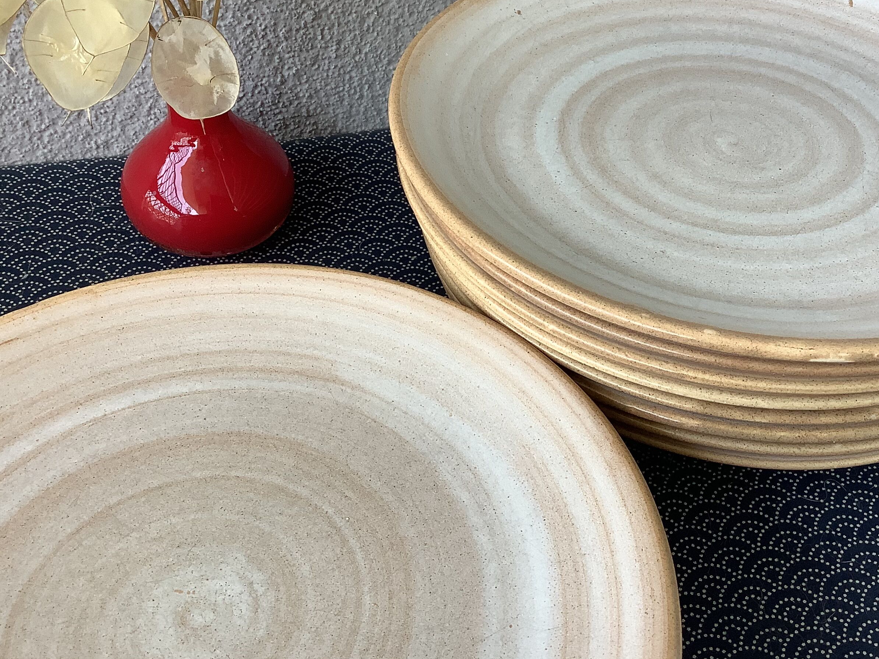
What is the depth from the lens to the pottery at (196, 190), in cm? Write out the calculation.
Edges: (120, 185), (293, 185)
Real span across the line of sight: about 6.9 cm
Span in pixels = 293 - 120 = 173 px
Focal length: about 1070 px
Depth = focal length * real span / span in pixels = 1070 * 6.9 / 173 = 42.7 cm
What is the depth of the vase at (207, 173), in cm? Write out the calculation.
Edges: (120, 185), (294, 185)
Real span across the line of sight: about 7.0 cm
Span in pixels = 294 - 120 = 174 px
Depth = focal length * real span / span in pixels = 1070 * 7.0 / 174 = 43.0 cm
